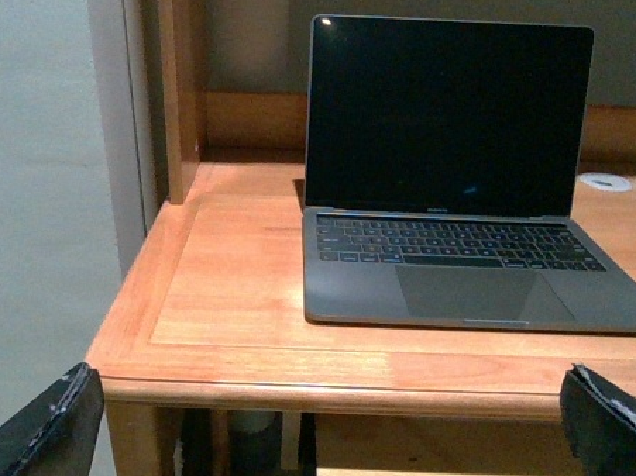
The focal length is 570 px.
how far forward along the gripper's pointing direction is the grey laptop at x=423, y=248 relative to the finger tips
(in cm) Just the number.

37.8

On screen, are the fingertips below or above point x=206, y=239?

below

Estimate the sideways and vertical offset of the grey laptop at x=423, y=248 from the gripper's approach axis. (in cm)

right 11.9 and down 17.1

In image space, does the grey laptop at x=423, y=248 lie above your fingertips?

yes

